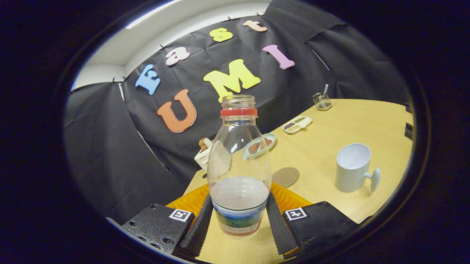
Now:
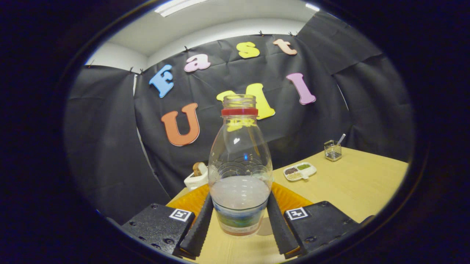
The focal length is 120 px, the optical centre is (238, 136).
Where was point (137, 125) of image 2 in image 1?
[136, 126]
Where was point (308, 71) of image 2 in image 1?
[282, 42]
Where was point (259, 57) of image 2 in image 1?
[233, 38]
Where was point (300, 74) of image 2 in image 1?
[275, 45]
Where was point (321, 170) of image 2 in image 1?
[316, 119]
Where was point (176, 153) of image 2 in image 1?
[179, 140]
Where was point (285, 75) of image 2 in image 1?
[261, 48]
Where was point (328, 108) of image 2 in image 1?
[309, 70]
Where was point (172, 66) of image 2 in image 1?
[153, 65]
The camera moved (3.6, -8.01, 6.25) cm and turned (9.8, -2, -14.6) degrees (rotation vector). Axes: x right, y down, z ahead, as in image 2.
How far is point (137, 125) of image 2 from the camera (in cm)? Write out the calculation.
In image 1: (136, 126)
Lens distortion: too large to triangulate
Depth ~ 72.5 cm
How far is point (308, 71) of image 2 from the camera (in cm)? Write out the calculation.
In image 1: (282, 42)
Lens distortion: too large to triangulate
Depth ~ 76.3 cm
